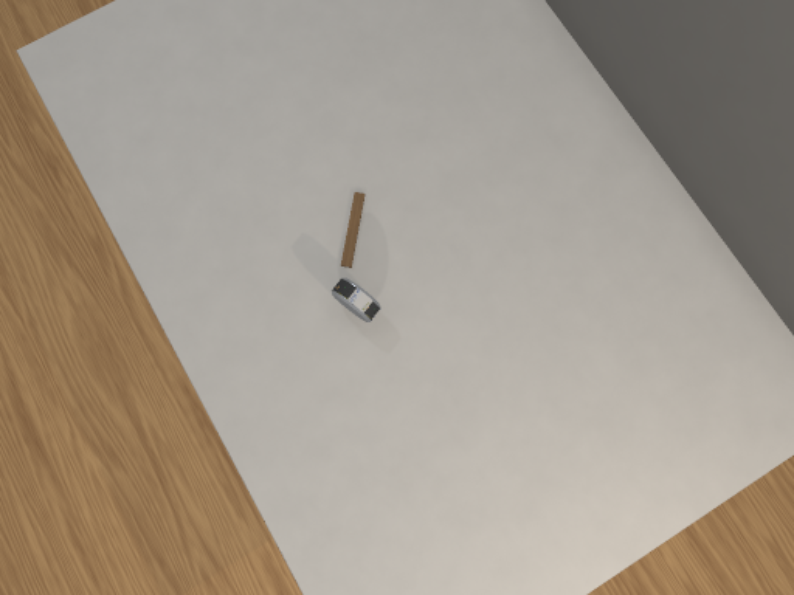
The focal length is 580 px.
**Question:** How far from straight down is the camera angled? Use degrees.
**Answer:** 11

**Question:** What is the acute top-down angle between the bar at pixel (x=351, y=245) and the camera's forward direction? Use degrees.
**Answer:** 10

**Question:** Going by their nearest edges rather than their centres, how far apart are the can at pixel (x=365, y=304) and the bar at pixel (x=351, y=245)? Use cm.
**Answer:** 3.7

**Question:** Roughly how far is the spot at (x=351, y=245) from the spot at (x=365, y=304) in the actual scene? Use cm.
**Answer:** 14.4

